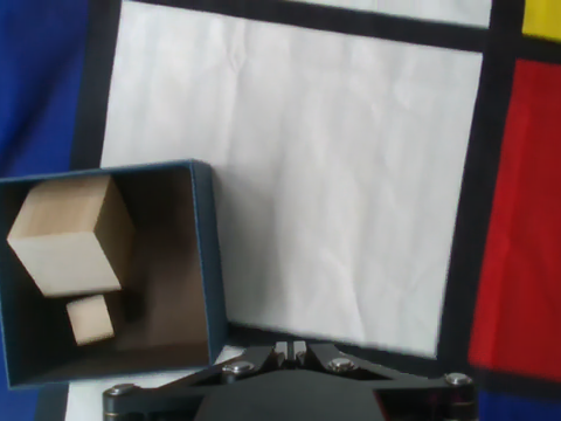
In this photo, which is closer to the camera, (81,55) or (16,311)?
(16,311)

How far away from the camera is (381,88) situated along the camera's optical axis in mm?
420

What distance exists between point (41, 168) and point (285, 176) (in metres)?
0.198

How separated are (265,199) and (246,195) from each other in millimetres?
16

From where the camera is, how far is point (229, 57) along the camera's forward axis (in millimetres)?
425

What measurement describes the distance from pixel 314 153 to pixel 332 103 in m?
0.043

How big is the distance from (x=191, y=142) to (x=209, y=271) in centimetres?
10.9

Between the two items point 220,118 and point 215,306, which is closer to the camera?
point 215,306

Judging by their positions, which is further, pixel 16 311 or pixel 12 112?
pixel 12 112

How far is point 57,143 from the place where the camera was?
435 millimetres

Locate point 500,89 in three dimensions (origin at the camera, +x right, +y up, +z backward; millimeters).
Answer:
(175, 96, -415)

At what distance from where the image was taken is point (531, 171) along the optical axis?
1.365 ft

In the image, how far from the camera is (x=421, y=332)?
1.399 ft

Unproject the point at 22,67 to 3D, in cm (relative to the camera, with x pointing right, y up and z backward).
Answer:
(-20.2, 11.2, -42.4)

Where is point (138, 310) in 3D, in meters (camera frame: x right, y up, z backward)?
(-0.116, -0.082, -0.438)

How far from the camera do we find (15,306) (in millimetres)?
391

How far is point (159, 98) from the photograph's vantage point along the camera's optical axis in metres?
0.430

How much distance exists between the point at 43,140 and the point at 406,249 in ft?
1.003

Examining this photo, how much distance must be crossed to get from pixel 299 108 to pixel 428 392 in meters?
0.330

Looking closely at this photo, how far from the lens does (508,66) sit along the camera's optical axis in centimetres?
41.3

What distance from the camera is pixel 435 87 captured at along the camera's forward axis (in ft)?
1.370
